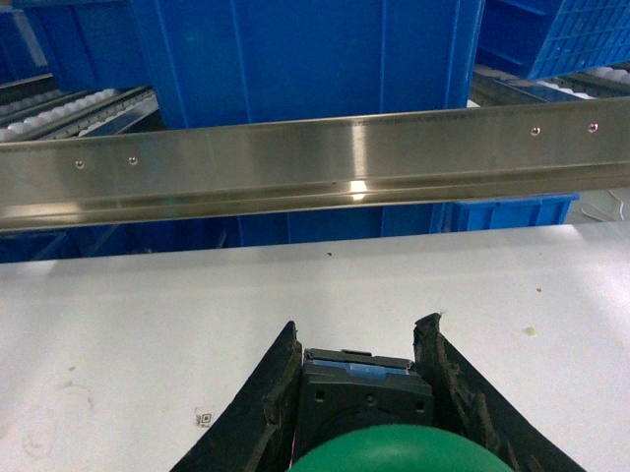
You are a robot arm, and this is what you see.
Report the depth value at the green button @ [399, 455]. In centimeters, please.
About 6.2 cm from the camera.
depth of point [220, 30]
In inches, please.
Its depth is about 14.0 in.
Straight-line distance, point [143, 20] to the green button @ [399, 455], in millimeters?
About 410 mm.
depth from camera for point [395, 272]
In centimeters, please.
Looks like 46.8 cm.
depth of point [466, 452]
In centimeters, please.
It's about 7.0 cm away.
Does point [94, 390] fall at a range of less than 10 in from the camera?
nope
